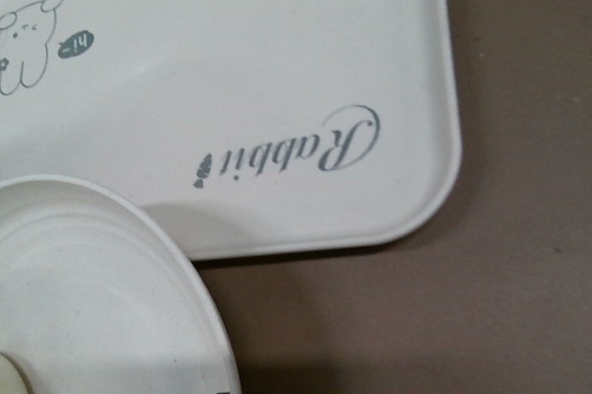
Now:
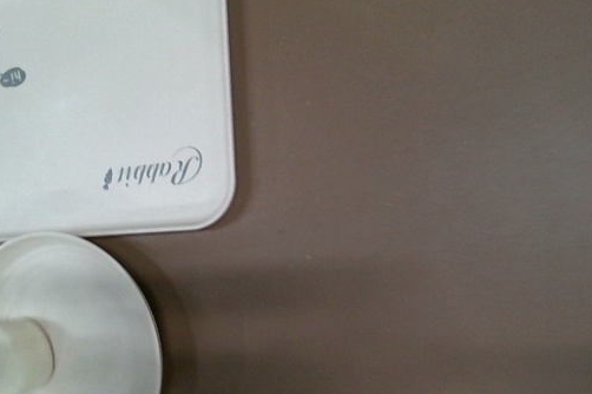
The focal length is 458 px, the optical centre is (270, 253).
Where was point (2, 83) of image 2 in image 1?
[61, 54]
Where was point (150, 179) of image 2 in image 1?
[279, 166]
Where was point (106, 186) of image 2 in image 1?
[200, 183]
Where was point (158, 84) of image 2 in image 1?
[300, 17]
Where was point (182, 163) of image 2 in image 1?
[340, 134]
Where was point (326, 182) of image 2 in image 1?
out of view
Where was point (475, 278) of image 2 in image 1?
out of view
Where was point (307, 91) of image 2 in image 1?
out of view
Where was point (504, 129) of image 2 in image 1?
out of view
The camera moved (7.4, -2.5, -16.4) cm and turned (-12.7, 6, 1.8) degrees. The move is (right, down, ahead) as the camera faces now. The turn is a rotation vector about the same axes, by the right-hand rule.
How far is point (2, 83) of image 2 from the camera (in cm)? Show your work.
Same point in image 1: (61, 54)
Lens distortion: small
With the camera's turn undone = (61, 54) rotated by (12.7, -6, -1.8) degrees = (-45, -91)
Shift in y = -91 − 83 = -174 px
Pixels from centre = -91 − 253 = -344 px
Depth = (focal length × move down − pixels from centre × move ahead) ÷ shift = (458 × (-2.5) − (-344) × (-16.4)) ÷ (-174) = (-1145 − 5641.6) ÷ (-174) = -6786.6 ÷ (-174) = 39.0 cm
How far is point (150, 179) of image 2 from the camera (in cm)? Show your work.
Same point in image 1: (279, 166)
Lens distortion: small
With the camera's turn undone = (279, 166) rotated by (12.7, -6, -1.8) degrees = (225, 54)
Shift in y = 54 − 179 = -125 px
Pixels from centre = 54 − 253 = -199 px
Depth = (focal length × move down − pixels from centre × move ahead) ÷ shift = (458 × (-2.5) − (-199) × (-16.4)) ÷ (-125) = (-1145 − 3263.6) ÷ (-125) = -4408.6 ÷ (-125) = 35.3 cm
